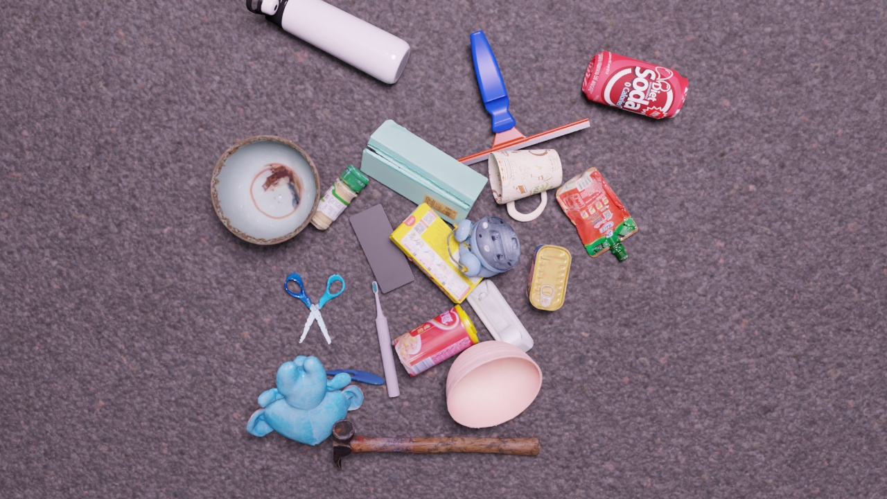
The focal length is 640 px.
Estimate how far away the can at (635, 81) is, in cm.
96.7
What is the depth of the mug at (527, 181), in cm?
98.5
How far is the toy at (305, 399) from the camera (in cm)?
97.0
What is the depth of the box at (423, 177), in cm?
98.7
